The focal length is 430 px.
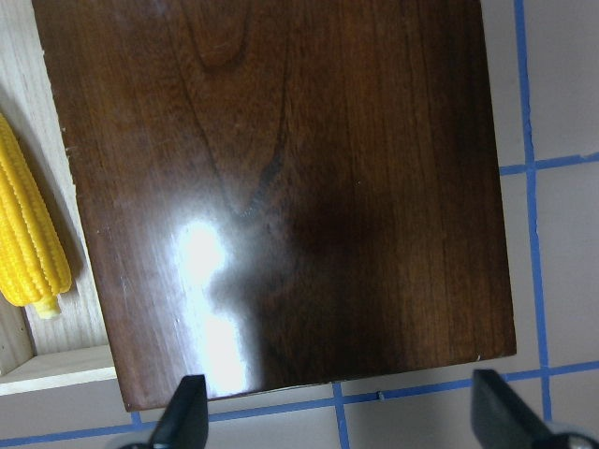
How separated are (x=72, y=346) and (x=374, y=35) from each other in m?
0.48

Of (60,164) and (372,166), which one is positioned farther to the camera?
(60,164)

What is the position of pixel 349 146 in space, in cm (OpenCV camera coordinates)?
(2.9, -4.9, 26.4)

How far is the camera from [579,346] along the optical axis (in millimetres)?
499

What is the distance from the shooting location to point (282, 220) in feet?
0.89

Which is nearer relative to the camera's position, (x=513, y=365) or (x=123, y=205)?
(x=123, y=205)

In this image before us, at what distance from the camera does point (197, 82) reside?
0.26 m

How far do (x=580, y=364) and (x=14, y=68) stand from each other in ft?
2.35

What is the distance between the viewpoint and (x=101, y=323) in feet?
1.66

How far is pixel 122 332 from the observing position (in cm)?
27.9

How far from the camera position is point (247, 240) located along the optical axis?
10.70 inches

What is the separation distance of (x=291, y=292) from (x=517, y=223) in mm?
322

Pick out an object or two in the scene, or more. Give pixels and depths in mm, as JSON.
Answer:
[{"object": "yellow corn", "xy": [28, 235], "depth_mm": 423}, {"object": "dark-brown box", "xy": [282, 187], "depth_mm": 267}]

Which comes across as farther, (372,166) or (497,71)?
(497,71)

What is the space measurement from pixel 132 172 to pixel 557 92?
17.30 inches

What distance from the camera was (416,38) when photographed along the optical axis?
0.26 m

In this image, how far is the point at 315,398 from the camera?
510 millimetres

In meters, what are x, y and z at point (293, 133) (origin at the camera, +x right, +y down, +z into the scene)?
(-0.005, -0.056, 0.263)
